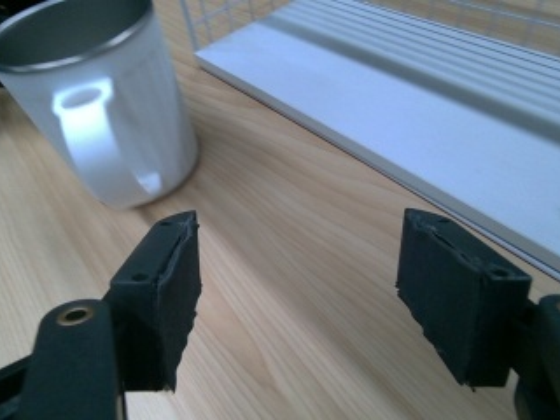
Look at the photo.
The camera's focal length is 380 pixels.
### Need to know the nearer one: the spot at pixel (x=545, y=111) or the spot at pixel (x=308, y=317).
Of the two, the spot at pixel (x=545, y=111) and the spot at pixel (x=308, y=317), the one nearest the camera is the spot at pixel (x=308, y=317).

### Tell me how far it is between the spot at pixel (x=382, y=231) and the spot at pixel (x=308, y=317).
As the crow flies, the spot at pixel (x=382, y=231) to the spot at pixel (x=308, y=317) is 6.4 centimeters.

### So is the spot at pixel (x=74, y=200) further from the camera than 10 centimeters, would you say? (Y/N)
Y

### State how much farther from the camera the spot at pixel (x=282, y=174) is than the spot at pixel (x=382, y=231).
The offset in depth of the spot at pixel (x=282, y=174) relative to the spot at pixel (x=382, y=231) is 3.6 centimeters.

### How far does the spot at pixel (x=545, y=111) sit from the spot at pixel (x=401, y=77)?
The real-world distance between the spot at pixel (x=401, y=77) and the spot at pixel (x=545, y=111) is approximately 8.9 centimeters.

